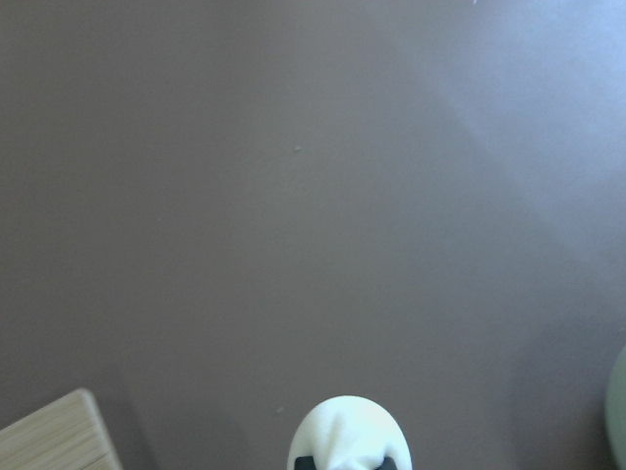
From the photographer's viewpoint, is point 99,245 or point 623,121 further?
point 623,121

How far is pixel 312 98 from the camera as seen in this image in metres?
0.327

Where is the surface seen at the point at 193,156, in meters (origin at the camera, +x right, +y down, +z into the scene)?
(-0.076, -0.049, 0.289)

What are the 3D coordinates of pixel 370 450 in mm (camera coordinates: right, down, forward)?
(17, 62, 132)

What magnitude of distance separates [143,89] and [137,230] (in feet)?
0.357

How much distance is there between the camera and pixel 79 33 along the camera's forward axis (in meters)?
0.327

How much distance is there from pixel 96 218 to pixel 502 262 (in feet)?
0.797

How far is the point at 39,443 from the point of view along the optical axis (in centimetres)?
18.9

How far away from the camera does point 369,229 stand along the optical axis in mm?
281

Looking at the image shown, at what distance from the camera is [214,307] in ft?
0.804

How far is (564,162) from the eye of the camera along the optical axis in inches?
12.95

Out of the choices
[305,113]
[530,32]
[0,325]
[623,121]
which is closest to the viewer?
[0,325]

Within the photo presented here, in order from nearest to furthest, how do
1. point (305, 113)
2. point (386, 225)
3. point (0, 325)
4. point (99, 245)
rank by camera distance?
point (0, 325) → point (99, 245) → point (386, 225) → point (305, 113)

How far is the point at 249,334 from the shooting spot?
0.789ft

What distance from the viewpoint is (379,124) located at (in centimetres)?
32.3

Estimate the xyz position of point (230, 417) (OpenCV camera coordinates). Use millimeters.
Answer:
(-40, 88, 219)

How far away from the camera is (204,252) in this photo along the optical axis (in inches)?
10.22

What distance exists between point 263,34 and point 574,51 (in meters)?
0.266

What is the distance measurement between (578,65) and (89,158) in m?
0.387

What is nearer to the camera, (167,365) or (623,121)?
(167,365)

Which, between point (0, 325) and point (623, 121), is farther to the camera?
point (623, 121)

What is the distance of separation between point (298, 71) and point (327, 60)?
0.027m

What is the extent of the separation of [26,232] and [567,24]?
45.9 centimetres
